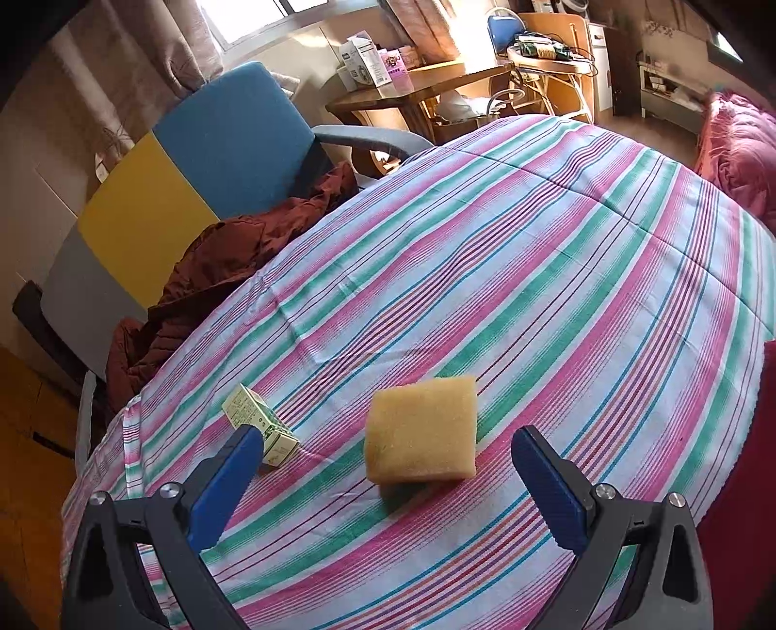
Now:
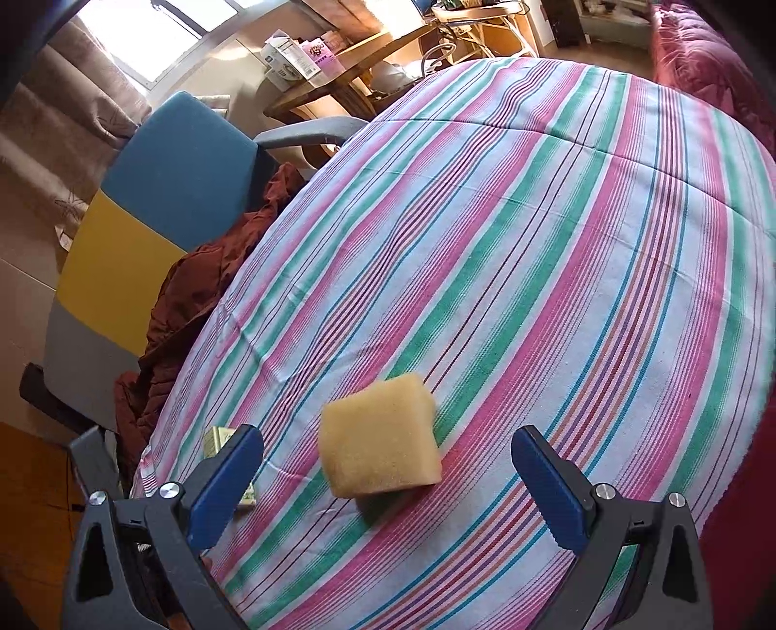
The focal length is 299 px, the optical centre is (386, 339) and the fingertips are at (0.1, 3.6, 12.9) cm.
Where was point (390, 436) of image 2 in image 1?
[444, 426]
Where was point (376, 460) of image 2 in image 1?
[424, 447]
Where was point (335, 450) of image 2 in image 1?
[384, 433]
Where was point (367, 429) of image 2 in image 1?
[423, 416]
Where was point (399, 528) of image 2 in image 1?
[420, 518]
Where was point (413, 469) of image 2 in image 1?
[459, 461]
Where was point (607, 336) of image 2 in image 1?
[624, 380]
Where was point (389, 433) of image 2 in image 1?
[443, 424]
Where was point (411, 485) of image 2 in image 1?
[449, 476]
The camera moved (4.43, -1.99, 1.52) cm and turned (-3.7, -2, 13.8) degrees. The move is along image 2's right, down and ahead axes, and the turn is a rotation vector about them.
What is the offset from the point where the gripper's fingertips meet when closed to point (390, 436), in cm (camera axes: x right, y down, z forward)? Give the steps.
Same point in image 1: (444, 426)
Lens distortion: small
Corrected for the turn = (444, 426) rotated by (3.7, 2, -13.8) degrees = (471, 389)
Disparity in x = 471 - 390 = 81 px
Pixels from centre = 471 - 386 = 85 px
Depth = (focal length * move right - pixels from centre * move ahead) / disparity = (299 * 4.43 - 85 * 1.52) / 81 = (1324.57 - 129.2) / 81 = 1195.37 / 81 = 14.8 cm
Right of the camera = (x - centre x) * depth / focal length = (390 - 386) * 14.8 / 299 = 0.2 cm
Down from the camera = (y - centre y) * depth / focal length = (436 - 339) * 14.8 / 299 = 4.8 cm
Offset = (right, down, depth) - fingertips = (0.2, 4.8, 14.8) - (0.1, 3.6, 12.9) = (0.1, 1.2, 1.9) cm
Between the fingers? maybe
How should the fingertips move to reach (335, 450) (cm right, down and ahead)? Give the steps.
Same point in image 1: (384, 433)
Lens distortion: small
Corrected for the turn = (384, 433) rotated by (3.7, 2, -13.8) degrees = (414, 409)
Disparity in x = 414 - 335 = 79 px
Pixels from centre = 414 - 386 = 28 px
Depth = (focal length * move right - pixels from centre * move ahead) / disparity = (299 * 4.43 - 28 * 1.52) / 79 = (1324.57 - 42.56) / 79 = 1282.01 / 79 = 16.2 cm
Right of the camera ≈ -2.9 cm
Down from the camera ≈ 6.4 cm
Offset = (right, down, depth) - fingertips = (-2.9, 6.4, 16.2) - (0.1, 3.6, 12.9) = (-3.0, 2.8, 3.3) cm
Between the fingers? no
